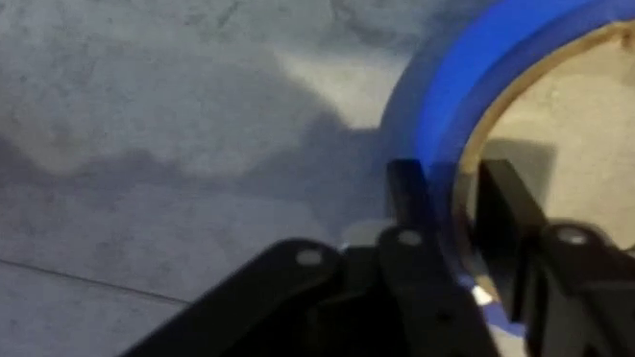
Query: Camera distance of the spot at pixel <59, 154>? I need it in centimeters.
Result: roughly 17.4 centimeters
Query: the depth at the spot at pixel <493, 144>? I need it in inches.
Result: roughly 6.7 inches
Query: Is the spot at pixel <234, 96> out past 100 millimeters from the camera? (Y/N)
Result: Y
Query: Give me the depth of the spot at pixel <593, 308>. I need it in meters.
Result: roughly 0.103 meters
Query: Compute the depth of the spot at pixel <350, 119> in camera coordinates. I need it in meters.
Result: roughly 0.169 meters
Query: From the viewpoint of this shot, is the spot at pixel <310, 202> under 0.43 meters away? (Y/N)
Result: Y
